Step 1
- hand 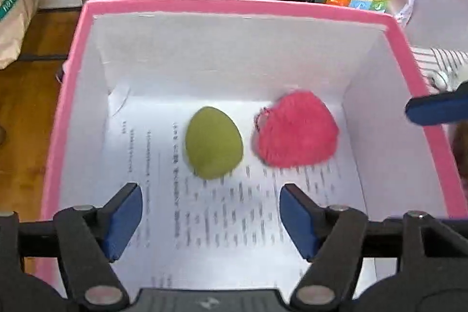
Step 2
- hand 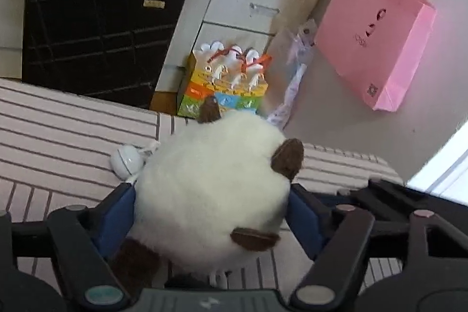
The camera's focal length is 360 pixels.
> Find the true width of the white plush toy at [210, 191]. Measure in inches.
2.6 inches or so.
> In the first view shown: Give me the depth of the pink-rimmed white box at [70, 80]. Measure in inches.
It's about 7.0 inches away.
